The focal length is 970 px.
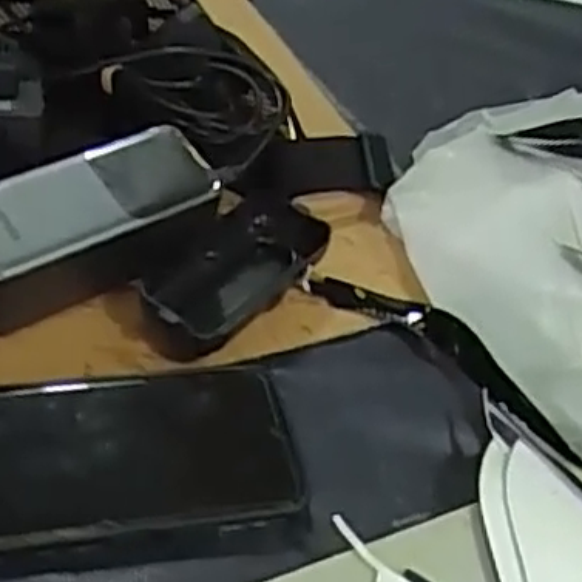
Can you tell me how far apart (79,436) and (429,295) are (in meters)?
0.198

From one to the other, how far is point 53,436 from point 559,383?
0.244 meters

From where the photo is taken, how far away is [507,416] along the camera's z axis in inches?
17.83

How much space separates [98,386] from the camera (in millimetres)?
432

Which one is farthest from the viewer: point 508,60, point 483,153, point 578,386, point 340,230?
point 508,60

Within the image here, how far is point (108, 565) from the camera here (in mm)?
386

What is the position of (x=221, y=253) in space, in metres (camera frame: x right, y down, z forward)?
(-0.036, -0.019, 0.504)

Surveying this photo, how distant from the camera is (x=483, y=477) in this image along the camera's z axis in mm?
420

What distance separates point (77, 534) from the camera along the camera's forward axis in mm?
382

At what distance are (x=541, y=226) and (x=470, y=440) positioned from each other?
14.7 centimetres

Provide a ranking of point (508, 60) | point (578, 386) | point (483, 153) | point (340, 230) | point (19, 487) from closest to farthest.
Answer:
point (19, 487) → point (578, 386) → point (340, 230) → point (483, 153) → point (508, 60)

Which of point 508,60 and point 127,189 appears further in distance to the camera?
point 508,60

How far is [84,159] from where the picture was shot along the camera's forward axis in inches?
18.68

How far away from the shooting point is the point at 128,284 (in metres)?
0.485

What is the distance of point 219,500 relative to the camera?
40.7 centimetres

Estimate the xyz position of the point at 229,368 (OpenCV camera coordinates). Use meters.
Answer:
(-0.029, 0.036, 0.459)

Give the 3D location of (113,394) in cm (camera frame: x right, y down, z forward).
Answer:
(-7.9, 4.6, 43.2)

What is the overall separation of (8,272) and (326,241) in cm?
17.3

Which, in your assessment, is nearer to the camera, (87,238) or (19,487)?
(19,487)

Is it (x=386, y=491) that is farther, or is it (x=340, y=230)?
(x=340, y=230)

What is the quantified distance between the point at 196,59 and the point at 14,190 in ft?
0.507

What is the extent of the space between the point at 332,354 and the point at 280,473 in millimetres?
95

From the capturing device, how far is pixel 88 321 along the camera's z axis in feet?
1.550
